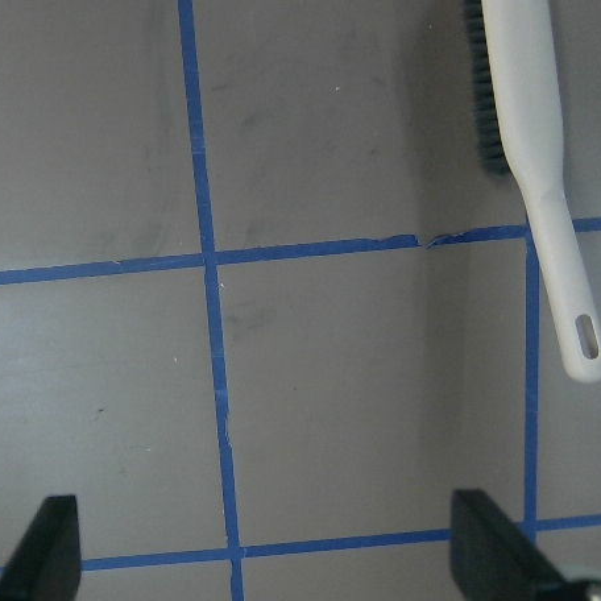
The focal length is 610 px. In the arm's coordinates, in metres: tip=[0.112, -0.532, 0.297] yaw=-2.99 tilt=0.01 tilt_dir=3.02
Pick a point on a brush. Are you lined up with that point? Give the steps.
Brush: pixel (505, 0)
Going straight down, the gripper lands at: (230, 322)
Offset right in the image ≈ 0.171 m
Offset up in the image ≈ 0.204 m
Image right, in the arm's axes = (cos(yaw), sin(yaw)) = (cos(-2.99), sin(-2.99)) = (-0.989, -0.151)
Image up, in the arm's axes = (-sin(yaw), cos(yaw)) = (0.151, -0.989)
Move = offset right × image right + offset up × image up = 0.171 × (-0.989, -0.151) + 0.204 × (0.151, -0.989) = (-0.138, -0.228) m
Goal = tip + move = (0.112, -0.532) + (-0.138, -0.228) = (-0.026, -0.760) m
Length of the move = √((-0.138)² + (-0.228)²) = 0.267 m
Lined up (within 0.02 m)? 0.267 ≥ 0.02, so no
